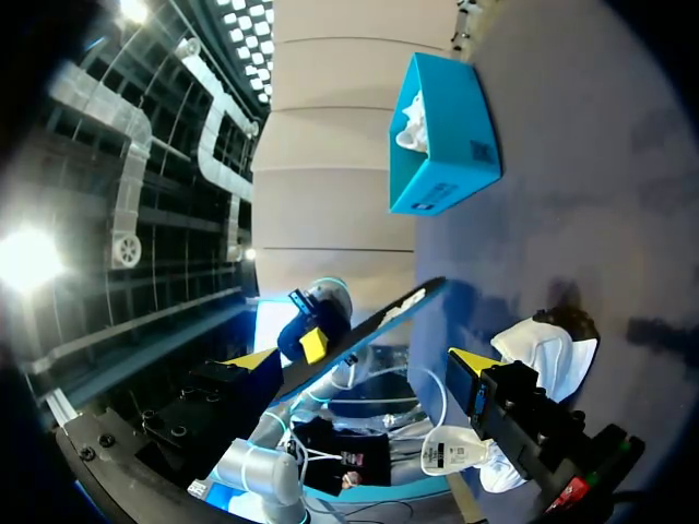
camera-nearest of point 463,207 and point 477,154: point 477,154
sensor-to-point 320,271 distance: 195.4 centimetres
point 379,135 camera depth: 175.9 centimetres
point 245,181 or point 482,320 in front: point 482,320
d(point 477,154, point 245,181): 693.2 centimetres
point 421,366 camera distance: 75.9 centimetres
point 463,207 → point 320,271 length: 160.0 centimetres
